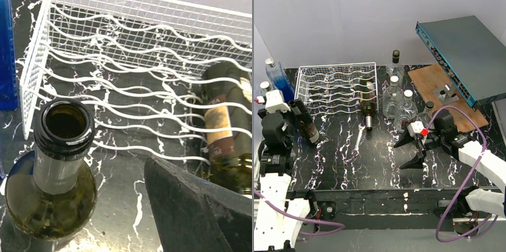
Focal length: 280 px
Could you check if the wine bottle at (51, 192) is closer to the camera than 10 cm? nope
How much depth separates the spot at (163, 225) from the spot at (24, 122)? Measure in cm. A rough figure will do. 24 cm
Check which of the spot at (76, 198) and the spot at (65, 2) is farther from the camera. the spot at (65, 2)
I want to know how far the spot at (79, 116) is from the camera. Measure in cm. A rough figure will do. 13 cm
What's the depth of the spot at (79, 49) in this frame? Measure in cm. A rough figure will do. 54 cm
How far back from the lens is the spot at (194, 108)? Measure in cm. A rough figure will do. 54 cm
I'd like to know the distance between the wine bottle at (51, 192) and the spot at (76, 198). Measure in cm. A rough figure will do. 3 cm
